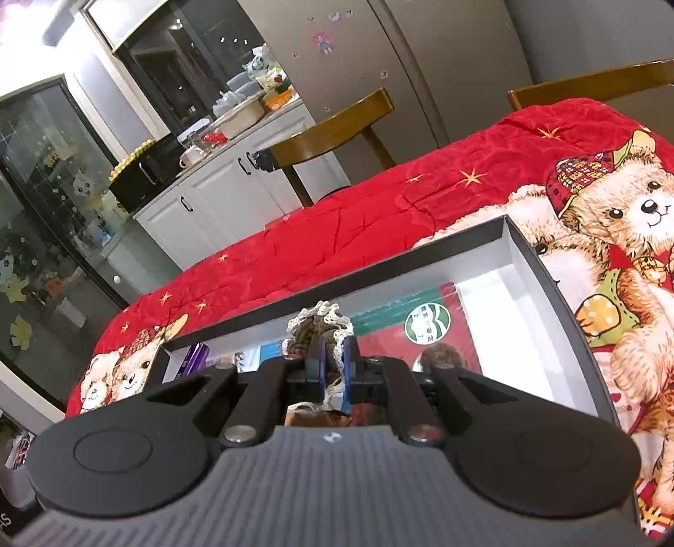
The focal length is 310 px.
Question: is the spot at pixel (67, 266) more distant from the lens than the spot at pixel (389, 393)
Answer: Yep.

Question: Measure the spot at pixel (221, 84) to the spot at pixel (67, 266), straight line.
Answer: They're about 1.48 metres apart.

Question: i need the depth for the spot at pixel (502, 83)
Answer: The spot at pixel (502, 83) sits about 0.96 metres away.

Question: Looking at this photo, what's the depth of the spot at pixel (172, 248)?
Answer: Roughly 1.95 metres.

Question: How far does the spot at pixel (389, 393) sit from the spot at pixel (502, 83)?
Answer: approx 1.34 metres

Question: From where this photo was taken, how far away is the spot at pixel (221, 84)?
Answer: The camera is 1.70 metres from the spot at pixel (221, 84).

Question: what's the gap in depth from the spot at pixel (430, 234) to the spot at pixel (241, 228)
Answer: Estimated 1.59 metres.

